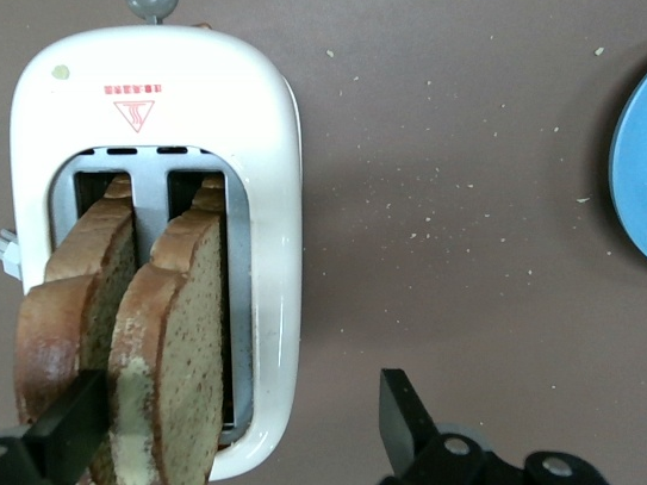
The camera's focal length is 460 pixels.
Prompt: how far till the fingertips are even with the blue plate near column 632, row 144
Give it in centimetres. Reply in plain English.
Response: In the pointing direction, the distance still to close between the jaws and the blue plate near column 632, row 144 is 18.1 centimetres.

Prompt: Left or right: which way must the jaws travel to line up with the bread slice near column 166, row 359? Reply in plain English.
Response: In this image, the bread slice near column 166, row 359 sits on the gripper's left.

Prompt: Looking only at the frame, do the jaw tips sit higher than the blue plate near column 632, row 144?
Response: No.

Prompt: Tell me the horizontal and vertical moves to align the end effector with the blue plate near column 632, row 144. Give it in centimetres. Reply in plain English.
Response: You point straight at the blue plate near column 632, row 144 after moving 27.3 centimetres to the right and 9.0 centimetres up.

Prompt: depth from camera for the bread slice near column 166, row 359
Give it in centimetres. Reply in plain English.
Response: The camera is separated from the bread slice near column 166, row 359 by 15.1 centimetres.

